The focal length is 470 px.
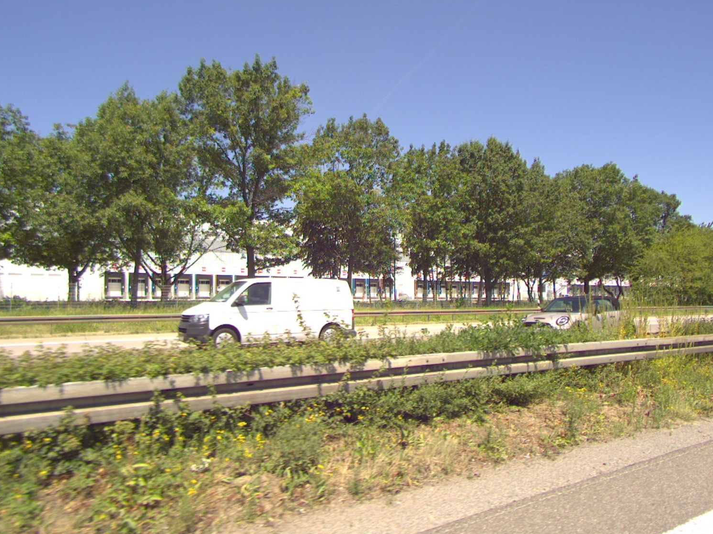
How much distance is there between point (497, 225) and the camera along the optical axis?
54.1 metres

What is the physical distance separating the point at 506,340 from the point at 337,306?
8.00m

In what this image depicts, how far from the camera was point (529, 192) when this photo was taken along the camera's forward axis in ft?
170

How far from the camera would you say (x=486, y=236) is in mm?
50462

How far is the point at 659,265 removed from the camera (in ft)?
186

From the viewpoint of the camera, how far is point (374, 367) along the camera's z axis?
4552 mm

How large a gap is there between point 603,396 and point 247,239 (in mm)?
30510

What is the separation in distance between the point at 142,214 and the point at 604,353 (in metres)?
35.0

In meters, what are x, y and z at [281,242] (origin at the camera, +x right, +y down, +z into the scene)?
(-6.04, -1.85, 37.74)

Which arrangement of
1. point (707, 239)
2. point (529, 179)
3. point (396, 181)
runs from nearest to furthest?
1. point (396, 181)
2. point (529, 179)
3. point (707, 239)

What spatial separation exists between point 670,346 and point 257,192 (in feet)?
117

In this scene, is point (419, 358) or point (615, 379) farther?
point (615, 379)

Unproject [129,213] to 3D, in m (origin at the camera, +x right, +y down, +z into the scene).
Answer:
(-15.84, -3.58, 32.27)

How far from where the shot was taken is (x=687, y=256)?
60589 mm

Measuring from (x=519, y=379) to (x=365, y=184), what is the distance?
138 feet

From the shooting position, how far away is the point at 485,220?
56.4 m

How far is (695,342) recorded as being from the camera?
822 centimetres

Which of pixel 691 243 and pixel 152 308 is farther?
pixel 691 243

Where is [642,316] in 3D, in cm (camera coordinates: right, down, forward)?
(466, 79, 790)

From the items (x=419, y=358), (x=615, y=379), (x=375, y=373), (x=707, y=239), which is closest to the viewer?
(x=375, y=373)

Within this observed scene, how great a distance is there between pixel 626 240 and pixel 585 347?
63.9m

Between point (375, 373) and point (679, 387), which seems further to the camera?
point (679, 387)

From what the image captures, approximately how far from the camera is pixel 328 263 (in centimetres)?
5191
